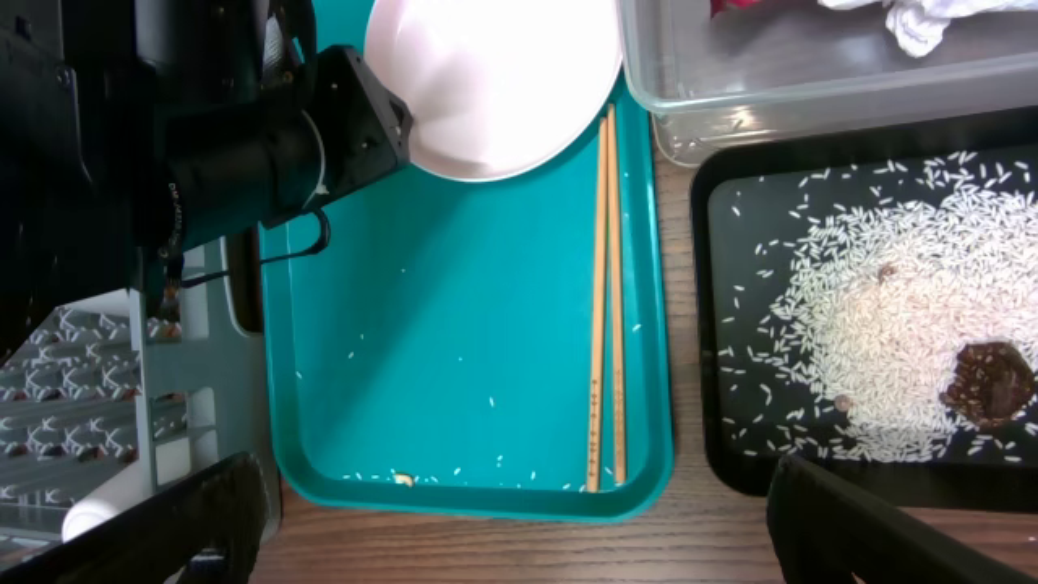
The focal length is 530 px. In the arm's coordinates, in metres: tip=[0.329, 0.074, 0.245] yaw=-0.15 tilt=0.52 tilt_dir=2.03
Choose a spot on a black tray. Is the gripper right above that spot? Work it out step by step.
Black tray: pixel (960, 480)
Where the gripper would land: (638, 343)
Offset right in the picture ≈ 0.167 m
Offset up in the picture ≈ -0.065 m
Picture right, in the arm's axes = (cos(yaw), sin(yaw)) = (cos(-0.15), sin(-0.15)) = (0.989, -0.149)
Picture up, in the arm's axes = (-sin(yaw), cos(yaw)) = (0.149, 0.989)
Move = offset right × picture right + offset up × picture up = 0.167 × (0.989, -0.149) + (-0.065) × (0.149, 0.989) = (0.155, -0.089) m
Target = tip + move = (0.329, 0.074) + (0.155, -0.089) = (0.484, -0.015) m
Length of the move = √(0.155² + (-0.089)²) = 0.179 m
Lined up (within 0.02 m)? 0.179 ≥ 0.02, so no
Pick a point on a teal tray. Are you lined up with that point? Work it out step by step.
Teal tray: pixel (430, 318)
Where the gripper would land: (638, 343)
Offset right in the picture ≈ -0.146 m
Offset up in the picture ≈ 0.011 m
Picture right, in the arm's axes = (cos(yaw), sin(yaw)) = (cos(-0.15), sin(-0.15)) = (0.989, -0.149)
Picture up, in the arm's axes = (-sin(yaw), cos(yaw)) = (0.149, 0.989)
Move = offset right × picture right + offset up × picture up = -0.146 × (0.989, -0.149) + 0.011 × (0.149, 0.989) = (-0.143, 0.033) m
Target = tip + move = (0.329, 0.074) + (-0.143, 0.033) = (0.186, 0.107) m
Length of the move = √((-0.143)² + 0.033²) = 0.147 m
Lined up (within 0.02 m)? 0.147 ≥ 0.02, so no
